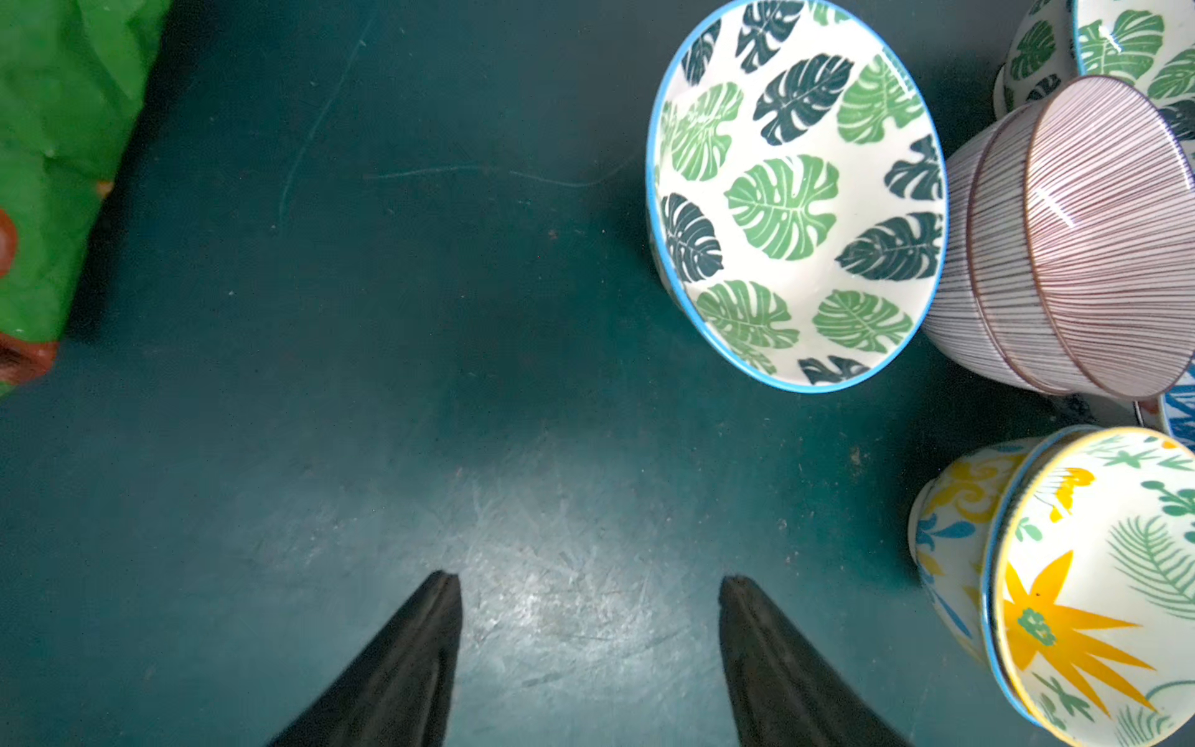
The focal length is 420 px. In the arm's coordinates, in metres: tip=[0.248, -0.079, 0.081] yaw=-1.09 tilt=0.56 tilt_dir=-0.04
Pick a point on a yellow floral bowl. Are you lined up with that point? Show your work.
Yellow floral bowl: pixel (1055, 631)
Spot straight below the gripper: (537, 500)
Gap right in the picture: about 0.242 m
Gap up in the picture: about -0.071 m
Picture right, in the arm's axes = (cos(yaw), sin(yaw)) = (cos(-1.09), sin(-1.09)) = (0.462, -0.887)
Picture up, in the arm's axes = (-sin(yaw), cos(yaw)) = (0.887, 0.462)
Move = gap right * picture right + gap up * picture up = 0.242 * (0.462, -0.887) + (-0.071) * (0.887, 0.462) = (0.049, -0.247) m
Goal = tip + move = (0.248, -0.079) + (0.049, -0.247) = (0.297, -0.326) m
Distance to move = sqrt(0.049^2 + (-0.247)^2) = 0.252 m
Lined up (within 0.02 m)? 0.252 >= 0.02, so no
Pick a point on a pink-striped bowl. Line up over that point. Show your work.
Pink-striped bowl: pixel (1080, 219)
Spot straight below the gripper: (537, 500)
Gap right in the picture: about 0.243 m
Gap up in the picture: about 0.110 m
Picture right, in the arm's axes = (cos(yaw), sin(yaw)) = (cos(-1.09), sin(-1.09)) = (0.462, -0.887)
Picture up, in the arm's axes = (-sin(yaw), cos(yaw)) = (0.887, 0.462)
Move = gap right * picture right + gap up * picture up = 0.243 * (0.462, -0.887) + 0.110 * (0.887, 0.462) = (0.210, -0.165) m
Goal = tip + move = (0.248, -0.079) + (0.210, -0.165) = (0.458, -0.244) m
Distance to move = sqrt(0.210^2 + (-0.165)^2) = 0.267 m
Lined up before moving (within 0.02 m)? 0.267 >= 0.02, so no
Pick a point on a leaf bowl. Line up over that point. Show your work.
Leaf bowl: pixel (798, 185)
Spot straight below the gripper: (537, 500)
Gap right in the picture: about 0.112 m
Gap up in the picture: about 0.122 m
Picture right, in the arm's axes = (cos(yaw), sin(yaw)) = (cos(-1.09), sin(-1.09)) = (0.462, -0.887)
Picture up, in the arm's axes = (-sin(yaw), cos(yaw)) = (0.887, 0.462)
Move = gap right * picture right + gap up * picture up = 0.112 * (0.462, -0.887) + 0.122 * (0.887, 0.462) = (0.160, -0.043) m
Goal = tip + move = (0.248, -0.079) + (0.160, -0.043) = (0.408, -0.122) m
Distance to move = sqrt(0.160^2 + (-0.043)^2) = 0.166 m
Lined up before moving (within 0.02 m)? 0.166 >= 0.02, so no
